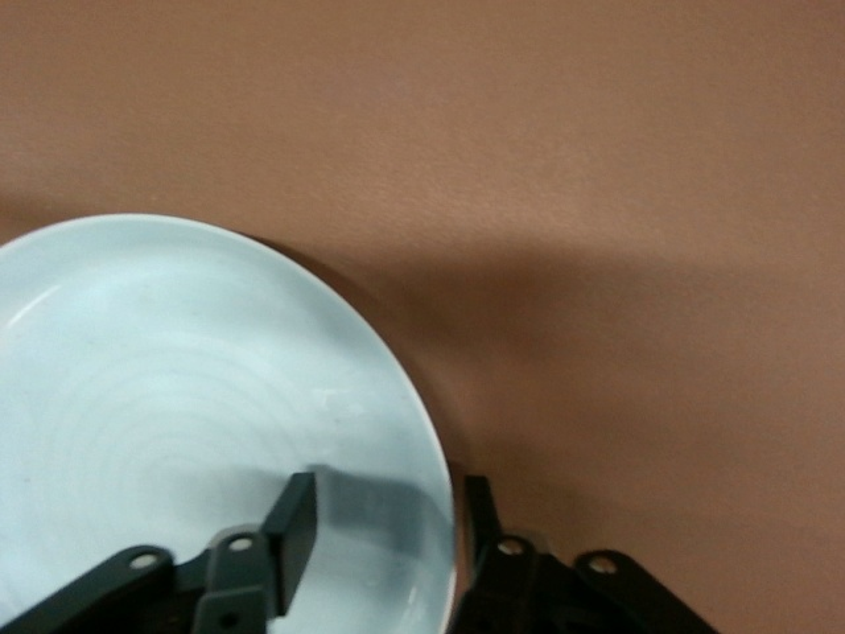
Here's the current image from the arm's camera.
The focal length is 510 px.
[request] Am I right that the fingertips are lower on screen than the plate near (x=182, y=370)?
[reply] Yes.
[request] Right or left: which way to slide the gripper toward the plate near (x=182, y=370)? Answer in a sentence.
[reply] In the photo, the plate is found to the left of the gripper.
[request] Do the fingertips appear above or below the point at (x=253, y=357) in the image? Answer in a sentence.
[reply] The fingertips appear below the point at (x=253, y=357) in the image.
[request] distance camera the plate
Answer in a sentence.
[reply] From where the picture was taken, the plate is about 0.157 meters away.
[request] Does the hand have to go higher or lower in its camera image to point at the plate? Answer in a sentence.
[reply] In the camera picture, the jaws need to travel toward the plate by going up.
